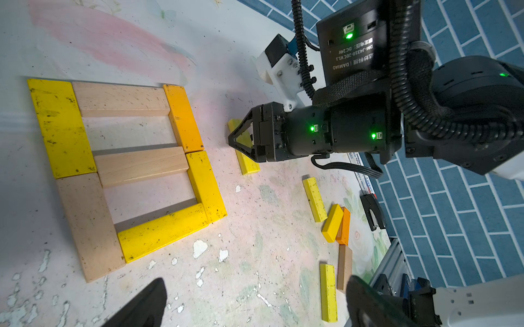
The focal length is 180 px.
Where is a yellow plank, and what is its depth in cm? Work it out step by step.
Position in the image: (66, 142)
Edge pixels: (49, 80), (75, 175)
Size in the image = √((75 - 49)² + (175 - 80)²) = 98 px
Real size ≈ 8.9 cm
Distance = focal length × real size / size in the image = 180 × 8.9 / 98 = 16.3 cm
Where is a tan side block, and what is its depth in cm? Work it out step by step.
Position in the image: (101, 256)
Edge pixels: (75, 176), (106, 274)
Size in the image = √((106 - 75)² + (274 - 176)²) = 103 px
Real size ≈ 8.8 cm
Distance = focal length × real size / size in the image = 180 × 8.8 / 103 = 15.4 cm
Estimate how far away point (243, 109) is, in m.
0.344
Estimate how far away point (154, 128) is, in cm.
23.6
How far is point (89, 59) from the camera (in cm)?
21.0
